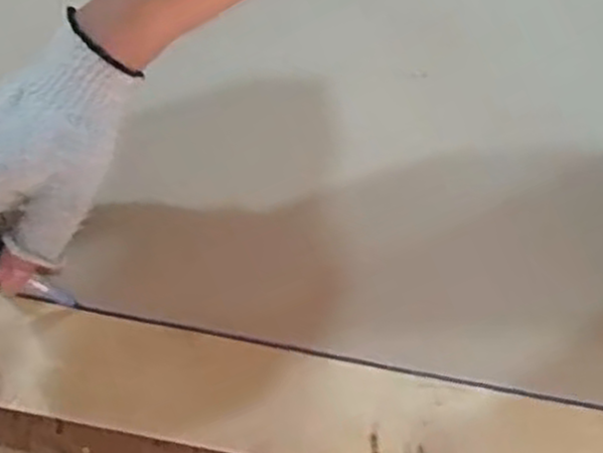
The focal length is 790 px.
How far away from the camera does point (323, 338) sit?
472 millimetres

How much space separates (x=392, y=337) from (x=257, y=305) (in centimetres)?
8.3

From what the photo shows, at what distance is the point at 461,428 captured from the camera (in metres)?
0.459

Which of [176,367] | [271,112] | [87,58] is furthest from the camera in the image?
[271,112]

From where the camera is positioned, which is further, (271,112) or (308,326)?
(271,112)

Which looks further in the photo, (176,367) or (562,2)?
(562,2)

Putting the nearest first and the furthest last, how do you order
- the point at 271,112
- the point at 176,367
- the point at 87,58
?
the point at 87,58
the point at 176,367
the point at 271,112

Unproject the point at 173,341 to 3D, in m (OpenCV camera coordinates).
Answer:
(-0.077, 0.069, 0.472)

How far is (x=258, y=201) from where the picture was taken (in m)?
0.500

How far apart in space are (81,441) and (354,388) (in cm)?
16.9

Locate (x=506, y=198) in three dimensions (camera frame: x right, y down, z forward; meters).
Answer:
(0.127, -0.017, 0.498)

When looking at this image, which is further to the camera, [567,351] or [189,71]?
[189,71]

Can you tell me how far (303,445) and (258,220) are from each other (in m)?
0.140

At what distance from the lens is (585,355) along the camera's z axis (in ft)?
1.551

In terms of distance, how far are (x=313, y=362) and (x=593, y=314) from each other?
172 mm

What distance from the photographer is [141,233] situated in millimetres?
490

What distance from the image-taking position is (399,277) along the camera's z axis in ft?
1.582

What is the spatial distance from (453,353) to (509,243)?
3.03 inches

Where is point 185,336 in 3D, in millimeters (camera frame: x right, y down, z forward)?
(-70, 66, 473)

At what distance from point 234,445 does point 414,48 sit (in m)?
0.281

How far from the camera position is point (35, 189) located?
41.2 cm

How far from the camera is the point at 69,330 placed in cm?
47.5

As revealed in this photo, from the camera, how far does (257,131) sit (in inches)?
20.39
